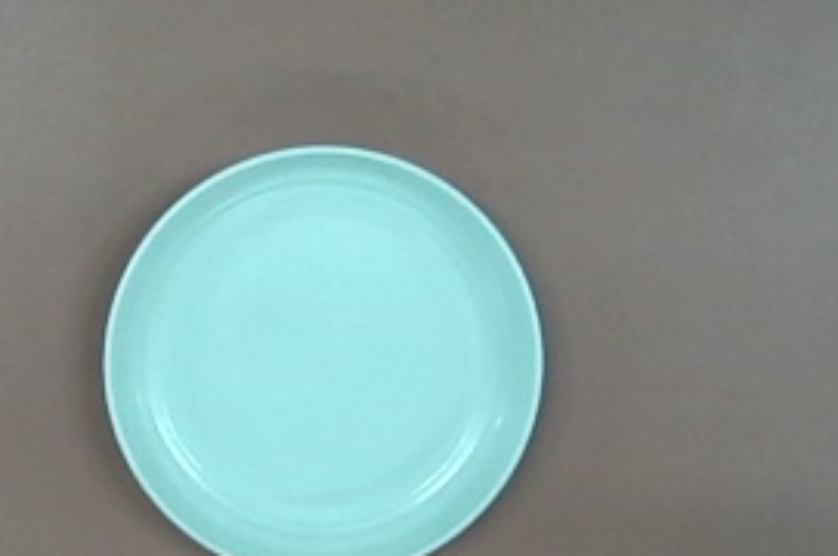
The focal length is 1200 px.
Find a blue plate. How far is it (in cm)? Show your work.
Location: (320, 338)
Opposite edges: (169, 210), (475, 516)
Apparent span = √((475 − 169)² + (516 − 210)²) = 433 px
Physical span ≈ 19.8 cm
Depth = focal length × physical span ÷ apparent span = 1200 × 19.8 ÷ 433 = 54.9 cm
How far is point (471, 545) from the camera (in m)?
0.58
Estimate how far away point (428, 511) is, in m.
0.56
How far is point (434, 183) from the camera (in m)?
0.52
